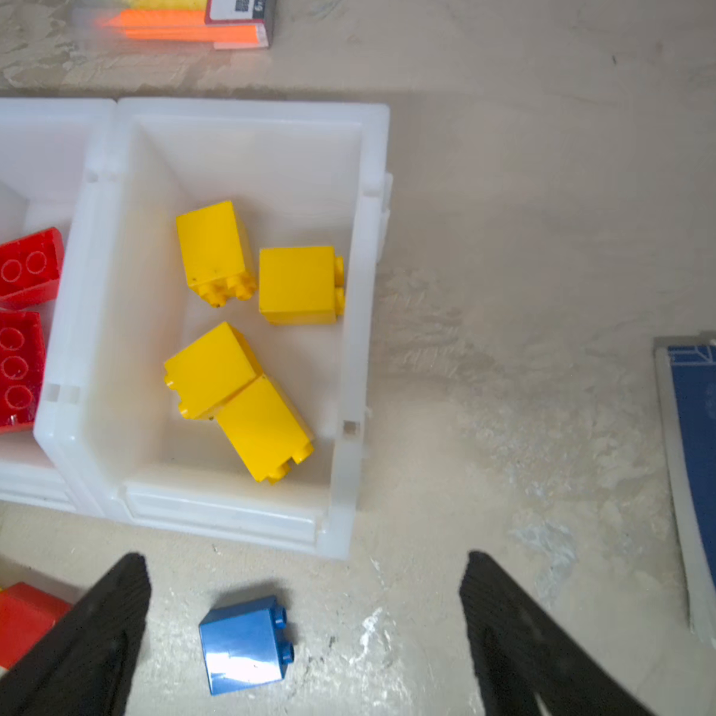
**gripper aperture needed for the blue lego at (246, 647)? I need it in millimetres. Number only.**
41

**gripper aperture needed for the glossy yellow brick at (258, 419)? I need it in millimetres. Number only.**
34

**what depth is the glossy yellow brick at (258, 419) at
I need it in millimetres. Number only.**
197

